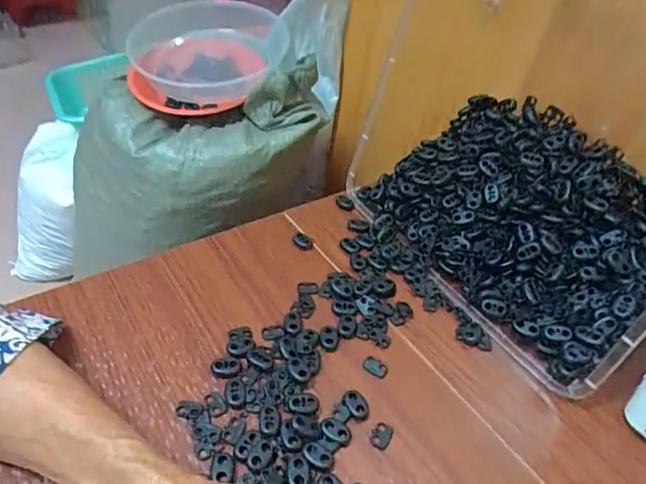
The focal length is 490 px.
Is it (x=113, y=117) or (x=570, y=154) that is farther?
(x=113, y=117)

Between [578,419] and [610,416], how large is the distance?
24 mm

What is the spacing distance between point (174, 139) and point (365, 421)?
0.514m

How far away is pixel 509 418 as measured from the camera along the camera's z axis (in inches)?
14.59

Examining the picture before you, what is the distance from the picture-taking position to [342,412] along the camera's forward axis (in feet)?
1.145

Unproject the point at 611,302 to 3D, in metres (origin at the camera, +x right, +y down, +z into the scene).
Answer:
(0.237, 0.049, 0.416)

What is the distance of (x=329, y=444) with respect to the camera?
1.083ft

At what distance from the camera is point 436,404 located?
0.369m

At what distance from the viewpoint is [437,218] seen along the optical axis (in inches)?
20.03

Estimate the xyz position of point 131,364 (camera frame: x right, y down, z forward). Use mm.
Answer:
(-145, 93, 367)

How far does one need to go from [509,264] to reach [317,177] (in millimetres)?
722

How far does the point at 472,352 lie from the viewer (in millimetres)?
415

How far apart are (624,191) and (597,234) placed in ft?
0.167

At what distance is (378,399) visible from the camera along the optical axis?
1.203 feet

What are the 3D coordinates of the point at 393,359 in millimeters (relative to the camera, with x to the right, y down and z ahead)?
(56, 93, 394)

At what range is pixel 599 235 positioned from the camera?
452 millimetres

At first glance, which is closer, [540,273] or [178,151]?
[540,273]

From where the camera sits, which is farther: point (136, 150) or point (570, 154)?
point (136, 150)

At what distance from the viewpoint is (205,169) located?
2.243 ft

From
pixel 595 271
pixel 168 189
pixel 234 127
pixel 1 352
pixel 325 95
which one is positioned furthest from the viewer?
pixel 325 95

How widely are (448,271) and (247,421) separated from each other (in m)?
0.234

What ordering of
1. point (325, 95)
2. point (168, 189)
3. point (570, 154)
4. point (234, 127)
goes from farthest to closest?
point (325, 95)
point (234, 127)
point (168, 189)
point (570, 154)

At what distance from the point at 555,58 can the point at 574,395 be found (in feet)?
1.445
